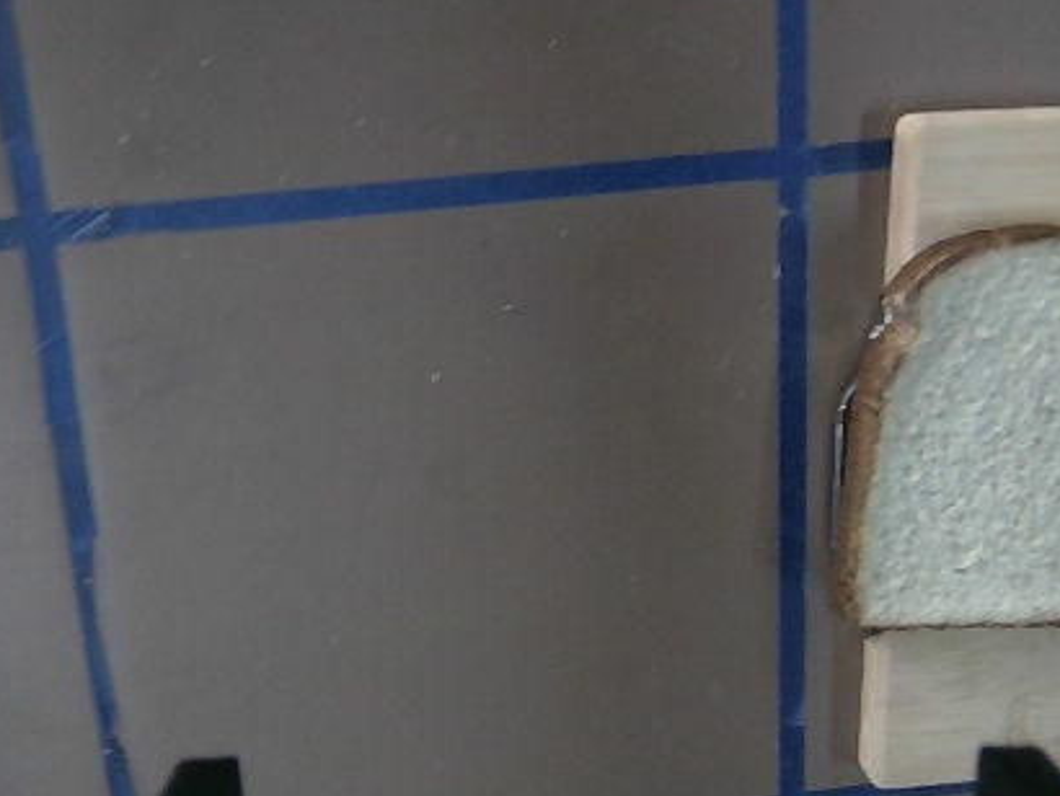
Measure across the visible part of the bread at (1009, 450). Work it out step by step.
Actual size ~ 13.3 cm
Opposite edges: (996, 623), (1026, 227)
Size in pixels = sqrt((1026 - 996)**2 + (623 - 227)**2) = 397 px
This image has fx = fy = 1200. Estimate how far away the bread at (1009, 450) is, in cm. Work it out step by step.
Distance from the camera = focal length * actual size / size in pixels = 1200 * 13.3 / 397 = 40.2 cm
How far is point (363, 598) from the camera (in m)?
0.408
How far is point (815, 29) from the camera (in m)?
0.374
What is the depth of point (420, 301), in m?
0.384
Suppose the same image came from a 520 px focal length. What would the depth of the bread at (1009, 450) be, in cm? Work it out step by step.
Distance from the camera = focal length * actual size / size in pixels = 520 * 13.3 / 397 = 17.4 cm
